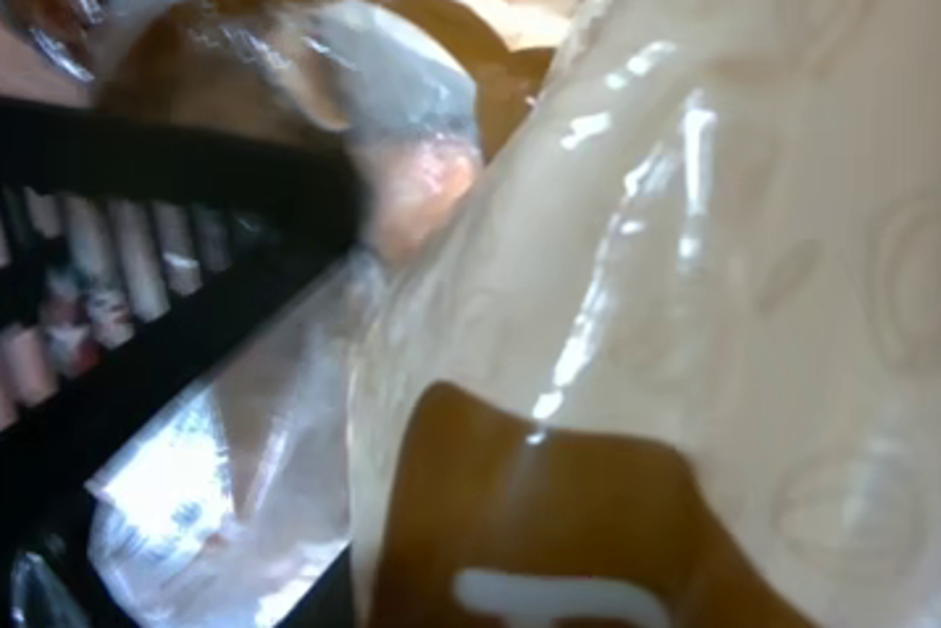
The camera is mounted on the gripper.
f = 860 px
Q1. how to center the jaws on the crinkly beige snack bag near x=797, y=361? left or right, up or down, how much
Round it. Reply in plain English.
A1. 2 cm to the right and 3 cm up to line up with the crinkly beige snack bag near x=797, y=361.

